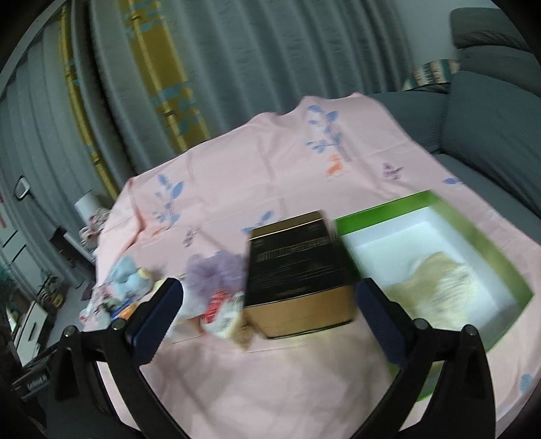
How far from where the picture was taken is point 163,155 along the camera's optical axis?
1041mm

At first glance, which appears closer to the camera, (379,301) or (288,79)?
(379,301)

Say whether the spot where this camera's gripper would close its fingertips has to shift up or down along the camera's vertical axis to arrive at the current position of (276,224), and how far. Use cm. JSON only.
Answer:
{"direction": "up", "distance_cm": 3.2}

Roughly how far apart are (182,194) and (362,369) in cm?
68.3

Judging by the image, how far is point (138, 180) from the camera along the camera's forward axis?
69.8 centimetres

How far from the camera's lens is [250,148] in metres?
0.627

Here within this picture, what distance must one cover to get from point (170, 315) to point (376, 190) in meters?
0.499

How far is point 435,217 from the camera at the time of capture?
0.948 ft

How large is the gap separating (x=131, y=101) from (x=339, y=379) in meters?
1.363

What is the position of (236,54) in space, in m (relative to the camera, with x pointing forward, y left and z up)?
(0.781, 0.175, 0.838)

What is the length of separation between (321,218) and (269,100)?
2.897 ft

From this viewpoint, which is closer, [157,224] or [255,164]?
[255,164]

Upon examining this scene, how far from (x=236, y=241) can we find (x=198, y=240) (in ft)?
0.366

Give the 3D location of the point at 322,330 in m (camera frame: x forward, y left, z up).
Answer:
(0.244, -0.067, -0.144)

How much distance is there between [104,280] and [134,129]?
80.5 cm

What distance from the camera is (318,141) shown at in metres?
0.581

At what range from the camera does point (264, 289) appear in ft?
0.732

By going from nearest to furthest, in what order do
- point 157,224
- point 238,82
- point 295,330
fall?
point 295,330, point 157,224, point 238,82

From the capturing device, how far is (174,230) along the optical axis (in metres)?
0.615

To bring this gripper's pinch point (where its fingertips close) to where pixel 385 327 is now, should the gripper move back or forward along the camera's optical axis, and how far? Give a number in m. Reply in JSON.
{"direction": "back", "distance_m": 0.058}

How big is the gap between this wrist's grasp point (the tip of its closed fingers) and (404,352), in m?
0.090

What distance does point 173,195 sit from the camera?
2.171 ft

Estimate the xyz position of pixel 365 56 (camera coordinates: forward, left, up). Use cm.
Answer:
(82.1, -53.8, 95.5)

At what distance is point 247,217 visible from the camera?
0.549 metres

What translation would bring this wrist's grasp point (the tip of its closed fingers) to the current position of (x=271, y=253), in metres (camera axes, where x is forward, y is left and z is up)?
(0.139, 0.001, -0.004)

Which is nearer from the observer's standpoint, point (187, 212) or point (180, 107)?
point (187, 212)

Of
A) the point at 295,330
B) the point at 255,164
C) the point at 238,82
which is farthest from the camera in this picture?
the point at 238,82
